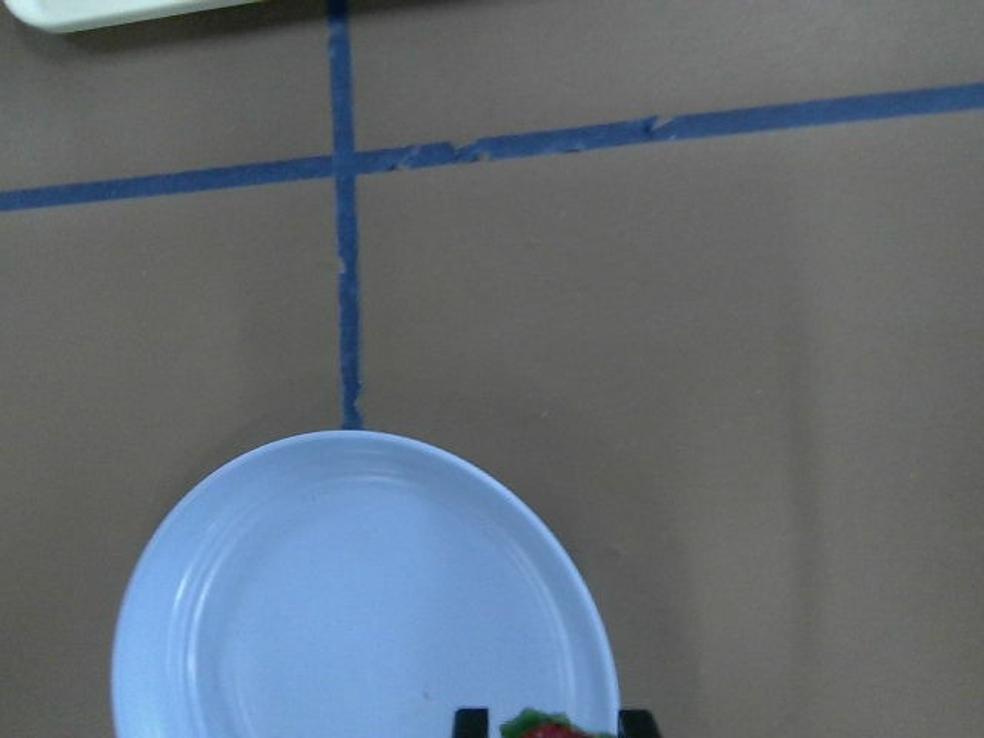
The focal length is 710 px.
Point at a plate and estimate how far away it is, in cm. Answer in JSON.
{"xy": [349, 585], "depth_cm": 29.5}
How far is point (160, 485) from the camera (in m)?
0.317
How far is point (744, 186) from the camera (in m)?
0.276
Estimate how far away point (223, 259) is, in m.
0.316
